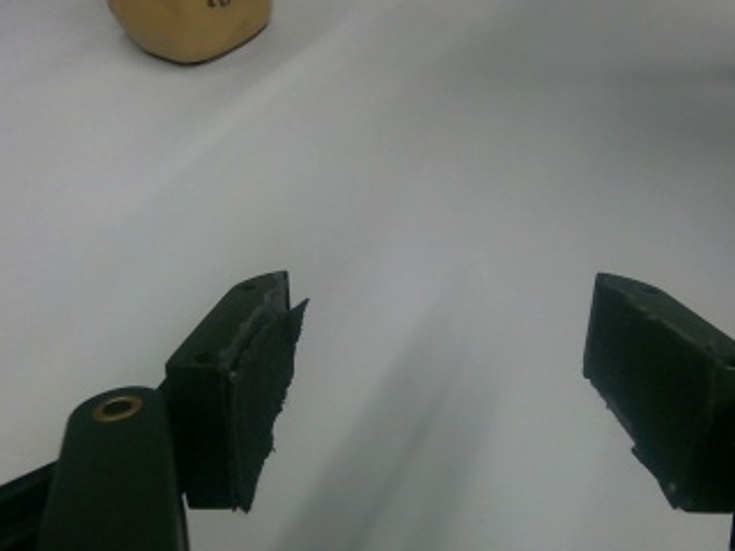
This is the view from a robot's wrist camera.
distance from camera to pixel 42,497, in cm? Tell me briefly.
The distance between the lens and pixel 42,497 is 6.4 centimeters.
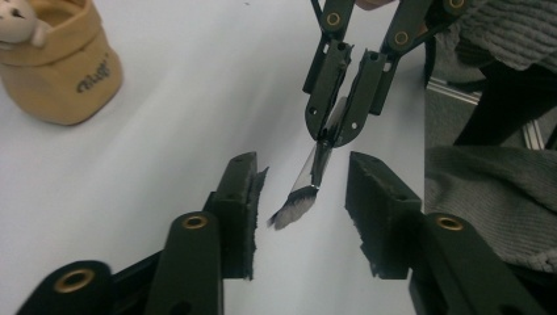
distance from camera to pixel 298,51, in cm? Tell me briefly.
The distance between the lens and pixel 298,51 is 32.3 centimeters.
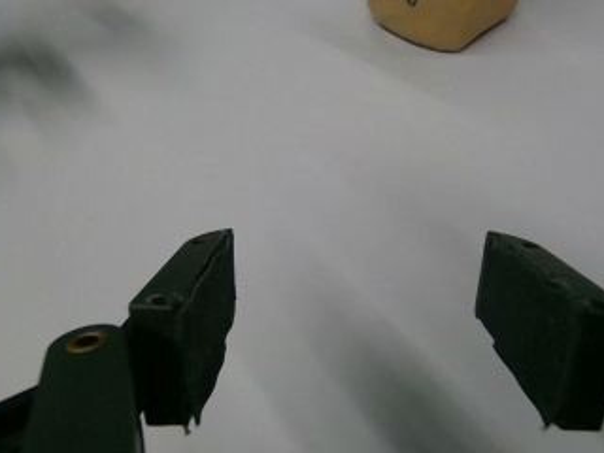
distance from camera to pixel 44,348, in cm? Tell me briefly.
The distance between the lens and pixel 44,348 is 17.2 centimeters.
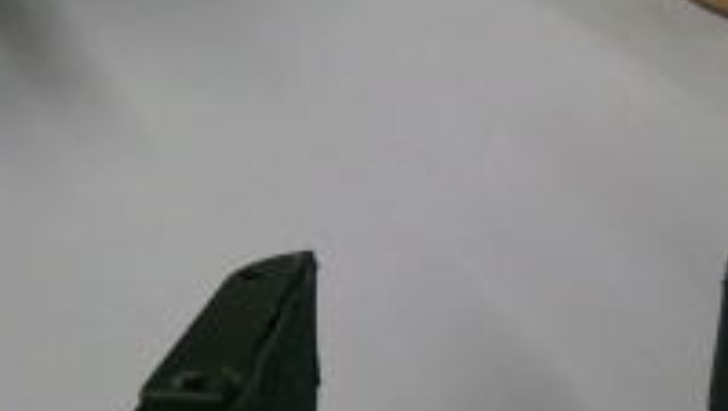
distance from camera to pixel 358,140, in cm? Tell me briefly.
The distance between the lens and pixel 358,140 is 22.6 centimeters.
